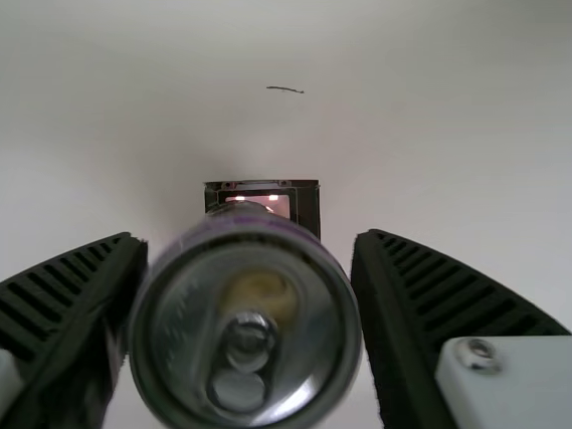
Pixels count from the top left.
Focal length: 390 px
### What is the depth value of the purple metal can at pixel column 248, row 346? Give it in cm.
Close to 9.2cm.

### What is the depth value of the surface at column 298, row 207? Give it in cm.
Close to 24.4cm.

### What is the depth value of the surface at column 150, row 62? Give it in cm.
Close to 23.1cm.

